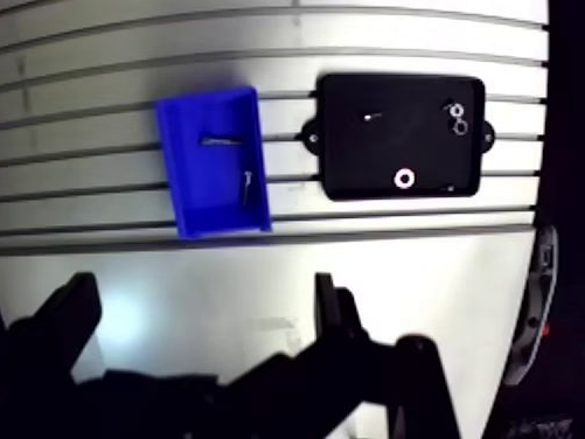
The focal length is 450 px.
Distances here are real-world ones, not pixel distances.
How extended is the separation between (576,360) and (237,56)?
7.387 ft

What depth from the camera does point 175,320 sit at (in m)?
0.586

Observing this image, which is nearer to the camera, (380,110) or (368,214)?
(380,110)

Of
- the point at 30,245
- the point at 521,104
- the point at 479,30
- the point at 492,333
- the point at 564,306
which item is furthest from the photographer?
the point at 564,306

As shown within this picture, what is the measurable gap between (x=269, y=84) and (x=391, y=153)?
0.546 feet

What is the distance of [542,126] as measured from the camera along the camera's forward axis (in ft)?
1.724

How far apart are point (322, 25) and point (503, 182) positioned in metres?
0.310

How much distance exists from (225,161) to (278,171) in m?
0.063

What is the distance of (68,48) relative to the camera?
0.463 metres

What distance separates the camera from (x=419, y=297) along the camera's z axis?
594mm

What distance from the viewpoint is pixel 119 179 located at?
1.722 feet

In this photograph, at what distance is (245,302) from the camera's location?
580 millimetres

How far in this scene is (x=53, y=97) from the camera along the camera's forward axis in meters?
0.482

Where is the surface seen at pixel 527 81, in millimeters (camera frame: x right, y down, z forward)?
(304, -181, 503)

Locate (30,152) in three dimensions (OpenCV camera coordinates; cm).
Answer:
(-33.7, -8.9, 50.3)

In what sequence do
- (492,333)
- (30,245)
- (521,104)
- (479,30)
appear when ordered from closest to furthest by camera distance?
(479,30)
(521,104)
(30,245)
(492,333)

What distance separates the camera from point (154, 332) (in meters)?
0.592

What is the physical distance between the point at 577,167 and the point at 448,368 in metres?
1.312

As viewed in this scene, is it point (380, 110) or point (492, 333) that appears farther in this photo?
point (492, 333)

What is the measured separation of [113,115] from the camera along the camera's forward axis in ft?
1.627

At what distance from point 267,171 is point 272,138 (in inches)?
1.56

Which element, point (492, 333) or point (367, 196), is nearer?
point (367, 196)

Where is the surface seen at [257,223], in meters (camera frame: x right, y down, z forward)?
(-0.040, 0.005, 0.511)
